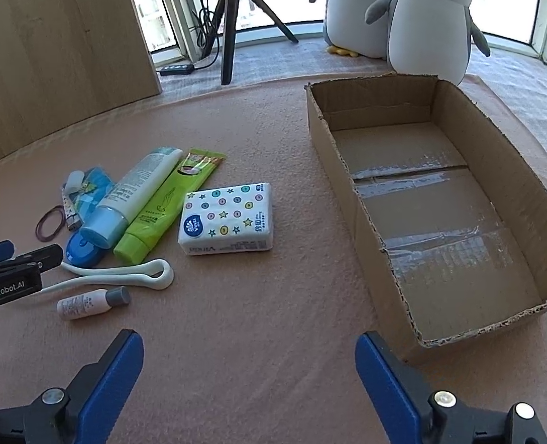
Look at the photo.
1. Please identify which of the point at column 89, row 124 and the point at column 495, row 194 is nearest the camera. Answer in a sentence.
Of the point at column 89, row 124 and the point at column 495, row 194, the lower depth value goes to the point at column 495, row 194.
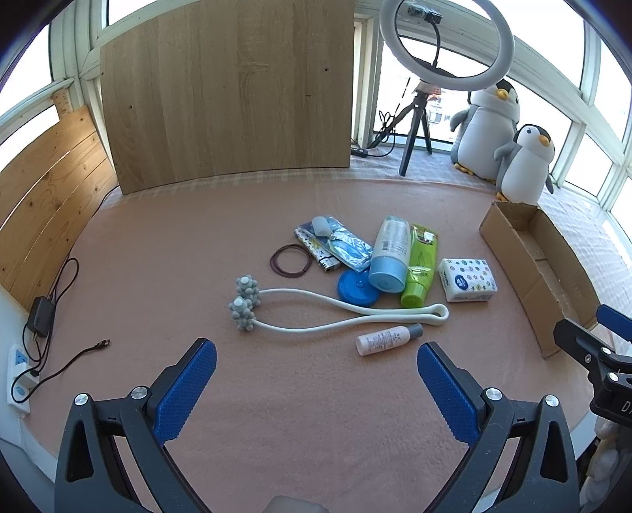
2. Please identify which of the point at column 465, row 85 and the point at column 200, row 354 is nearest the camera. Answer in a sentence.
Of the point at column 465, row 85 and the point at column 200, row 354, the lower depth value goes to the point at column 200, row 354.
